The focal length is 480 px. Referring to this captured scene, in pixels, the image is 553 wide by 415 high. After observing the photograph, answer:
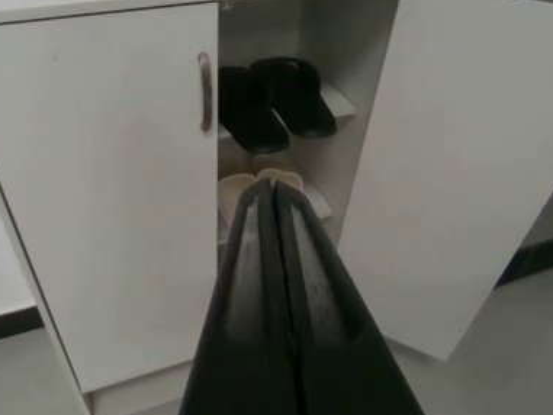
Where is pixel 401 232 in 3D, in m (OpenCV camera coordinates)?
(0.214, 0.045, 0.853)

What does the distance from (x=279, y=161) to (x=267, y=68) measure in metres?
0.254

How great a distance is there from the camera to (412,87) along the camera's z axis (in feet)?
2.276

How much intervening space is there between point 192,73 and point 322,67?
0.391 meters

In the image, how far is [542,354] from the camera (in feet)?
4.095

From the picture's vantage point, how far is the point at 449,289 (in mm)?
884

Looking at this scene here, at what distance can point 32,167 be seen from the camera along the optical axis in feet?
1.716

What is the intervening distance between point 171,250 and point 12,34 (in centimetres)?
37.2

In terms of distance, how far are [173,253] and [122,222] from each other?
109 millimetres

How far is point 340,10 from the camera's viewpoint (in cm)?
78.6

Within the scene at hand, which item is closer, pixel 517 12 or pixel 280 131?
pixel 517 12

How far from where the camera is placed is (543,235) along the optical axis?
4.208 ft

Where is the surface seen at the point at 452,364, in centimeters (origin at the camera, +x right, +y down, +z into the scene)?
(42.3, 38.4, 119.4)

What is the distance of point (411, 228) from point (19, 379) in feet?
2.931

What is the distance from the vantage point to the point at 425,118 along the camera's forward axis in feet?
2.343

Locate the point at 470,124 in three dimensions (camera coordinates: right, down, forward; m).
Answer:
(0.269, -0.116, 0.694)

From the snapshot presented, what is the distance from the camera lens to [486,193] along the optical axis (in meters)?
0.747

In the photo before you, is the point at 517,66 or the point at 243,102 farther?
the point at 243,102

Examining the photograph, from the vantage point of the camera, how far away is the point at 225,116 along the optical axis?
2.348 feet

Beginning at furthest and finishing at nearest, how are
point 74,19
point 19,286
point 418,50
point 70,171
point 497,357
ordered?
point 497,357 > point 19,286 > point 418,50 > point 70,171 > point 74,19

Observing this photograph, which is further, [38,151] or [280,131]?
[280,131]

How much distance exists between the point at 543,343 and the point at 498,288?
169 millimetres

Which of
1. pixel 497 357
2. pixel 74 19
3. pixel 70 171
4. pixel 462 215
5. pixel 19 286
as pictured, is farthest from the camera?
pixel 497 357
